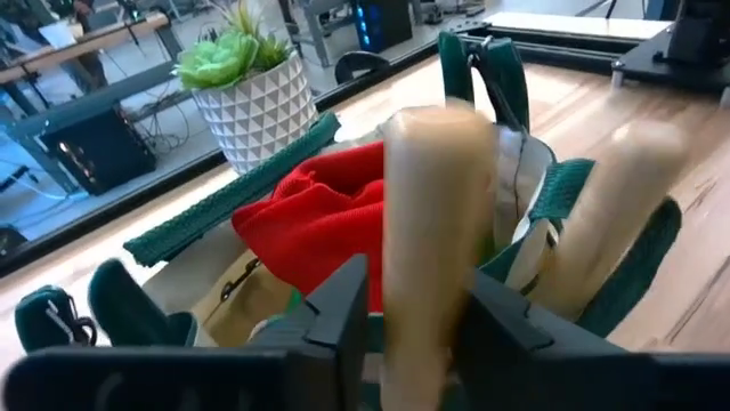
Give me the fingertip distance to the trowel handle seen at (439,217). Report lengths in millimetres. Approximately 46 mm
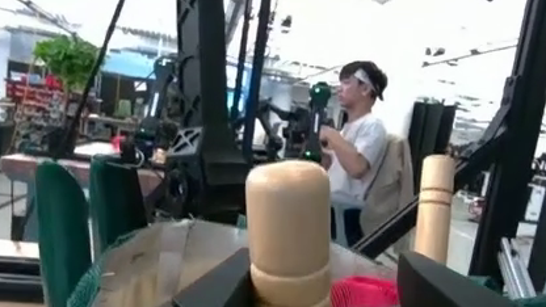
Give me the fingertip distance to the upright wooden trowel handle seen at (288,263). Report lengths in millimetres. Approximately 28 mm
